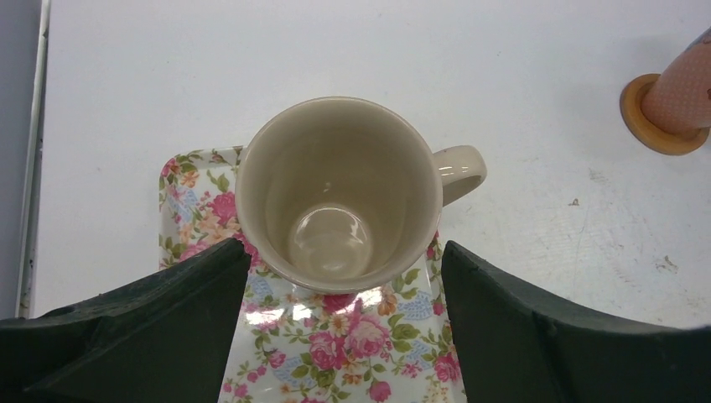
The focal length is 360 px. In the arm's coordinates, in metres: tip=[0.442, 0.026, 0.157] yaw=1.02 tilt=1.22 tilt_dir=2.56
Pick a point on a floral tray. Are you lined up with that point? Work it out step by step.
Floral tray: at (356, 348)
Going straight down, the gripper lands at: (330, 287)
Error right in the picture ≈ 0.021 m
Error up in the picture ≈ -0.044 m
Picture right, in the arm's axes = (cos(yaw), sin(yaw)) = (cos(1.02), sin(1.02)) = (0.523, 0.852)
Picture up, in the arm's axes = (-sin(yaw), cos(yaw)) = (-0.852, 0.523)
Move = error right × picture right + error up × picture up = 0.021 × (0.523, 0.852) + (-0.044) × (-0.852, 0.523) = (0.048, -0.005) m
New position = tip + move = (0.442, 0.026) + (0.048, -0.005) = (0.490, 0.021) m
Distance to move = √(0.048² + (-0.005)²) = 0.048 m
Lined up (within 0.02 m)? 0.048 ≥ 0.02, so no
